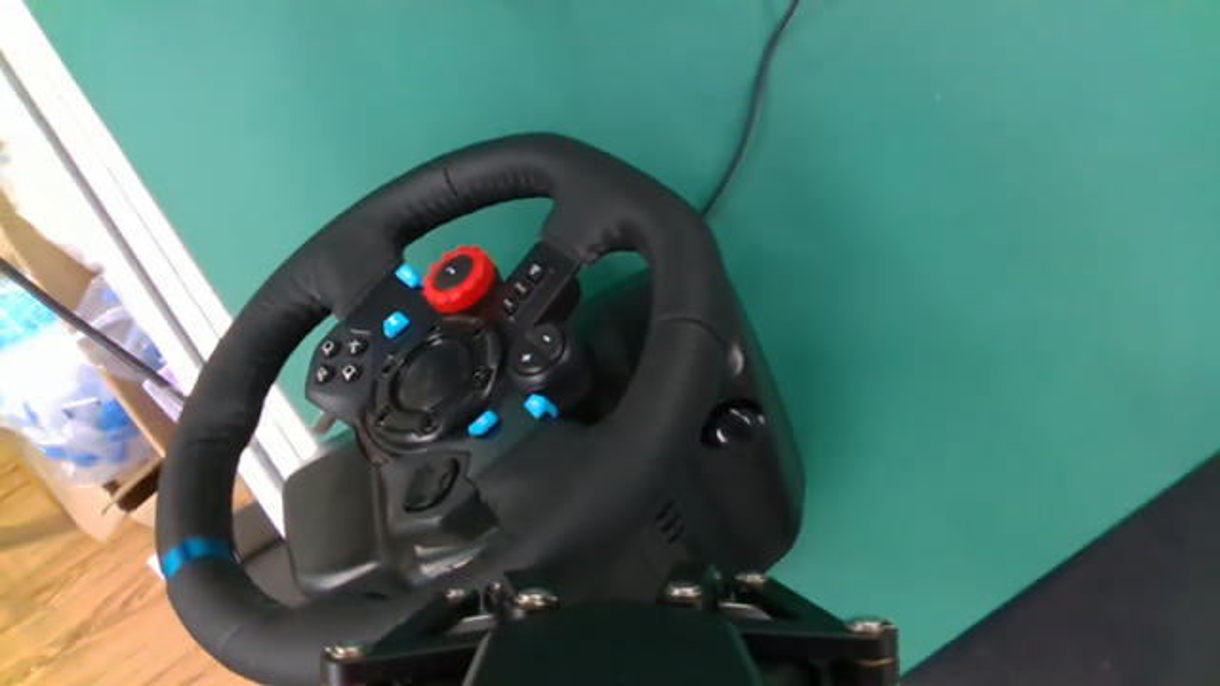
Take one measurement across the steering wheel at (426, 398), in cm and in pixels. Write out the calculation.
Actual size ≈ 27.3 cm
Edge pixels: (157, 513), (724, 273)
Apparent size = √((724 − 157)² + (513 − 273)²) = 616 px
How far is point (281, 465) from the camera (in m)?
0.575
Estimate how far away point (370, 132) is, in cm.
54.4
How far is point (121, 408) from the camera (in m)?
1.181
